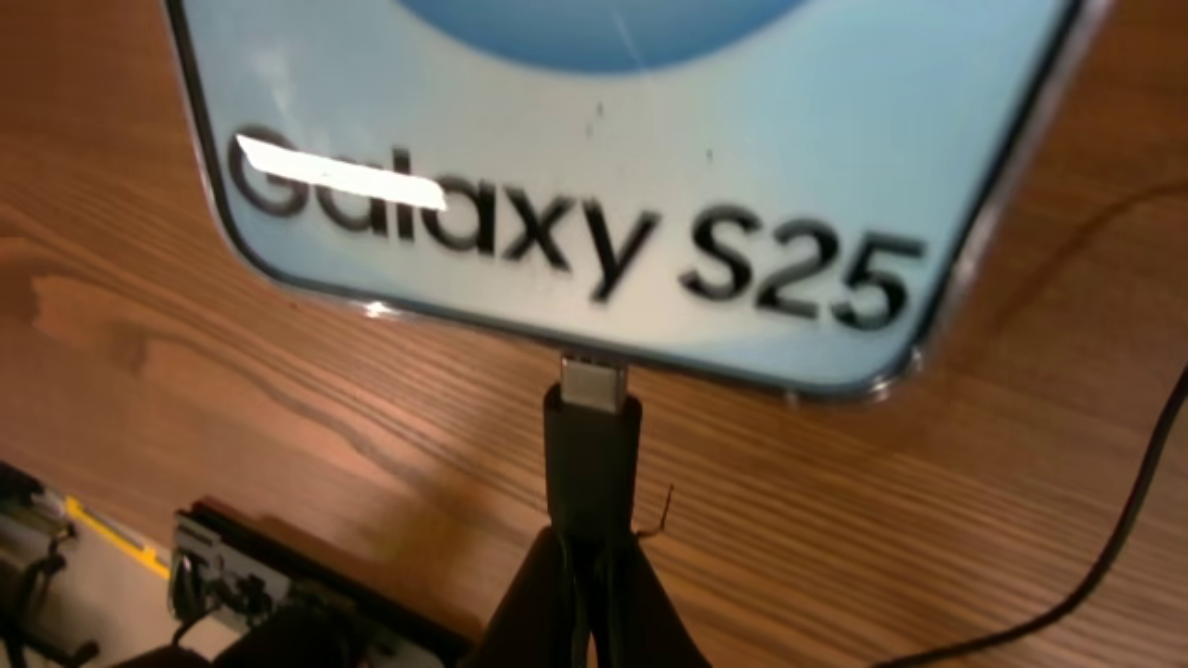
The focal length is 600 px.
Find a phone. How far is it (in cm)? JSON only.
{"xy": [678, 184], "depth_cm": 5.2}
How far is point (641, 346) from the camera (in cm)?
6.0
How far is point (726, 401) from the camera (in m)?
0.324
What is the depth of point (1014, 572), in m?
0.294
